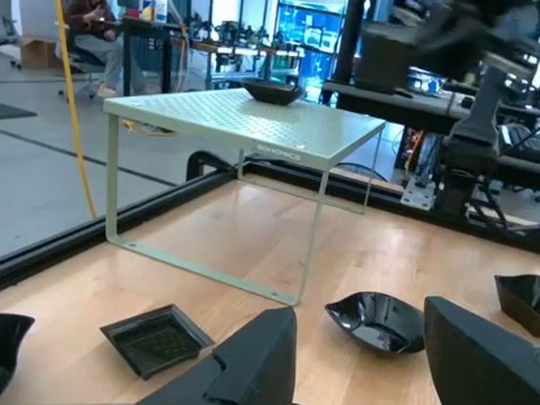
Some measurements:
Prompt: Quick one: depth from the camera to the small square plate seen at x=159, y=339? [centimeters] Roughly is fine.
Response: 33 cm

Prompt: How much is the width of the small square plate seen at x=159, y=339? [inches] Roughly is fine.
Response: 2 in

